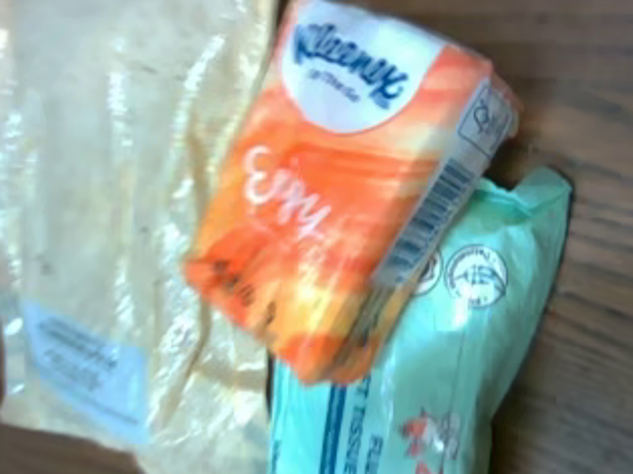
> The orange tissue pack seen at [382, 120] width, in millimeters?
52 millimeters.
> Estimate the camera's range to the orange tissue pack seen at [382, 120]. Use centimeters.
13.1 centimeters.
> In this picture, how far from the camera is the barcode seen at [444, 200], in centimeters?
13.4 centimeters.
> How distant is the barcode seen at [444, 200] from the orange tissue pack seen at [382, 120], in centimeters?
2.1 centimeters.
